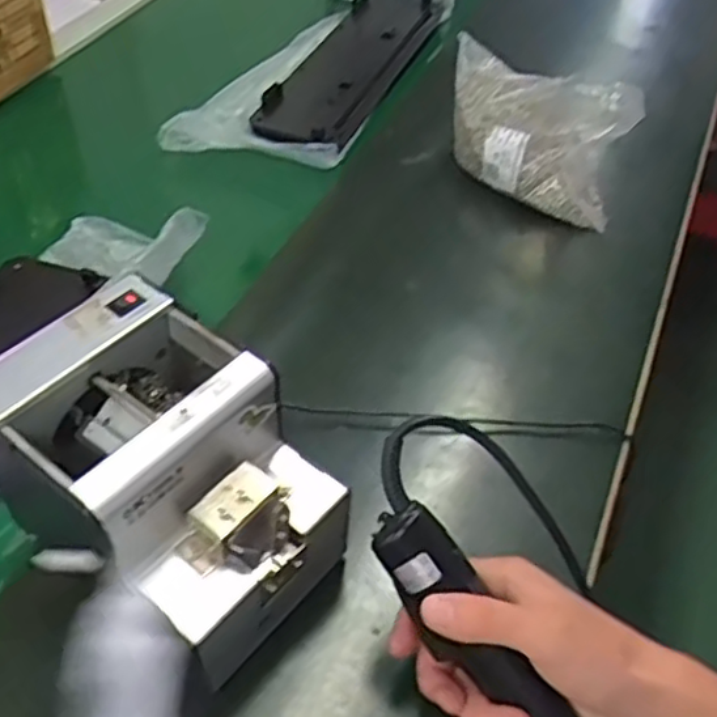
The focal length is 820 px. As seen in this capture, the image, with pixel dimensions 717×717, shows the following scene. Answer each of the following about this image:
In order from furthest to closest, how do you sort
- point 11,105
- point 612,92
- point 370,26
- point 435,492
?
1. point 370,26
2. point 11,105
3. point 612,92
4. point 435,492

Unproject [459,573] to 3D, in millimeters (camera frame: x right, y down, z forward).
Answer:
(55, 117, 443)

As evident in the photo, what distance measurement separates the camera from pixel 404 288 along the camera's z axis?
71.5cm

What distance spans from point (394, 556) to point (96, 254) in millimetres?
432

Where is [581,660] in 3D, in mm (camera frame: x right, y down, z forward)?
(112, 151, 405)

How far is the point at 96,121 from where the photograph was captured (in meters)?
1.080

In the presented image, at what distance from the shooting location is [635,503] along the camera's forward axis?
5.411 ft

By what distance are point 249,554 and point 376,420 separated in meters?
0.186

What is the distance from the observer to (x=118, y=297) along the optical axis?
1.593ft

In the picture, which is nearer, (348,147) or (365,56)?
(348,147)

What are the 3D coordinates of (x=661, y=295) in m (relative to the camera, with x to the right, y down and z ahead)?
(0.266, -0.056, 0.713)

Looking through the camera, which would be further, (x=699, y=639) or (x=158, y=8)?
(x=158, y=8)

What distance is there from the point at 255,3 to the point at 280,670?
5.859 feet

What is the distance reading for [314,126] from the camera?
85.1cm

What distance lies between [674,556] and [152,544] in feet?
4.908

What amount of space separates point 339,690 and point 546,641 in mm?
139

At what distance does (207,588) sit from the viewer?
17.30 inches

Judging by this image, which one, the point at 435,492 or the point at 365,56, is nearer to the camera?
the point at 435,492

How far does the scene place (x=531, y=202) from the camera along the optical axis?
78.2 cm

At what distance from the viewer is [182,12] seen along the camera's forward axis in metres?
2.106

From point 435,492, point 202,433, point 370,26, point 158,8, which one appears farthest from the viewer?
point 158,8

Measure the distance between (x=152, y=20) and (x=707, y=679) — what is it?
212.3cm

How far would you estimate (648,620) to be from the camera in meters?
1.756
